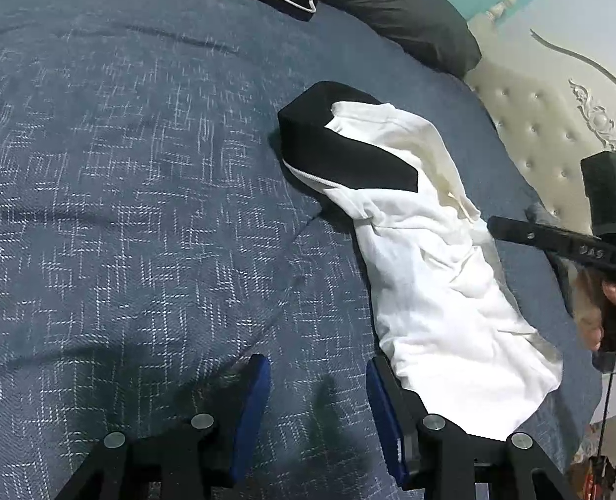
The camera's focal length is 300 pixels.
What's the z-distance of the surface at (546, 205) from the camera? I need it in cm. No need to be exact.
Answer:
That's 77 cm.
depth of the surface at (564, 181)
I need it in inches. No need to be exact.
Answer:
28 in, roughly.
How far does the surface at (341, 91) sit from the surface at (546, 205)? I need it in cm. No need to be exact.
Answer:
Around 93 cm, point to point.
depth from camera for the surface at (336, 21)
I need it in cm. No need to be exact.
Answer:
It's roughly 58 cm from the lens.
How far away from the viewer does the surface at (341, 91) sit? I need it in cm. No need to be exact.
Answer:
About 25 cm from the camera.
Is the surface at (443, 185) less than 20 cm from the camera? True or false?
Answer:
false
